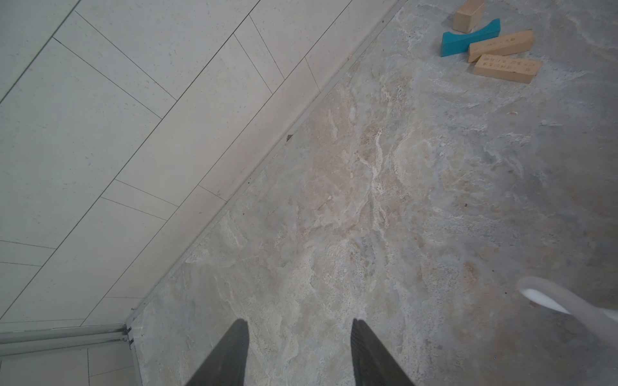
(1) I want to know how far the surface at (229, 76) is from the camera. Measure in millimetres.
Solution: Around 377 millimetres.
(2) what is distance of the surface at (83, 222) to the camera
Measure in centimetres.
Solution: Around 36.5 centimetres.
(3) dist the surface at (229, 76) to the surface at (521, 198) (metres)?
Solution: Around 0.463 metres.
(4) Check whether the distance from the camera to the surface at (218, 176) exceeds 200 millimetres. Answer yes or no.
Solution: Yes.
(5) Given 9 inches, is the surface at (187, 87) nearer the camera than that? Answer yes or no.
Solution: No.
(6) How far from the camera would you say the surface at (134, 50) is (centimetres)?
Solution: Around 29.2 centimetres.
